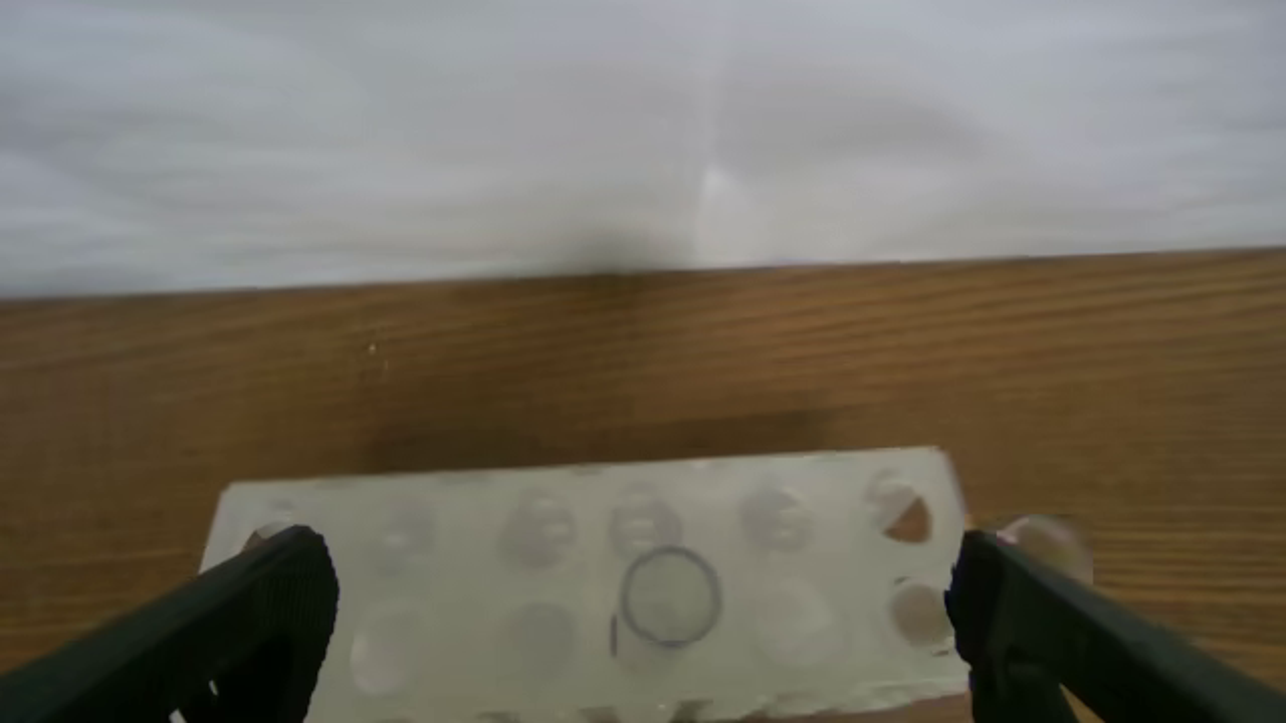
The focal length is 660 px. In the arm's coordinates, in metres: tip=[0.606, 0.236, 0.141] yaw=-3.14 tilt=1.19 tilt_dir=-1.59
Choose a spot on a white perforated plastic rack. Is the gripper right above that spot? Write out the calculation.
White perforated plastic rack: at (698, 589)
Going straight down, the gripper lands at: (647, 643)
Gap right in the picture ~ 0.011 m
Gap up in the picture ~ 0.012 m
Picture right, in the arm's axes = (cos(yaw), sin(yaw)) = (cos(-3.14), sin(-3.14)) = (-1.000, -0.002)
Picture up, in the arm's axes = (-sin(yaw), cos(yaw)) = (0.002, -1.000)
Move = gap right * picture right + gap up * picture up = 0.011 * (-1.000, -0.002) + 0.012 * (0.002, -1.000) = (-0.011, -0.012) m
Target = tip + move = (0.606, 0.236) + (-0.011, -0.012) = (0.595, 0.224) m
Length of the move = sqrt((-0.011)**2 + (-0.012)**2) = 0.016 m
Lined up (within 0.02 m)? 0.016 < 0.02, so yes
